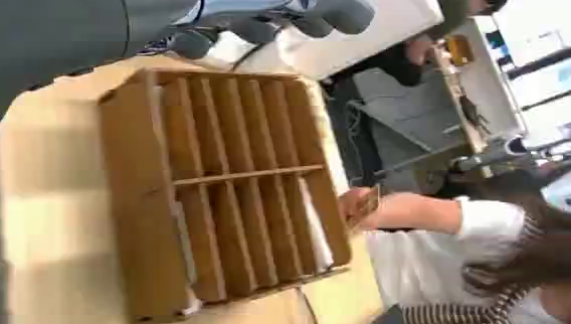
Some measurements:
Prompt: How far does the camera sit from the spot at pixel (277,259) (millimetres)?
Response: Maybe 385 millimetres.

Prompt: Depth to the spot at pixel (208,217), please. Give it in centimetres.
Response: Estimated at 34.7 centimetres.

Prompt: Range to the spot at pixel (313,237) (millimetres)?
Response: The spot at pixel (313,237) sits about 405 millimetres away.

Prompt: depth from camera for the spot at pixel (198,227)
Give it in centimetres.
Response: Approximately 34.7 centimetres.

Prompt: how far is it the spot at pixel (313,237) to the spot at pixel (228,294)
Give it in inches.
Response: About 3.7 inches.

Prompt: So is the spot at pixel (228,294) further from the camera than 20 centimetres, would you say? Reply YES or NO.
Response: YES

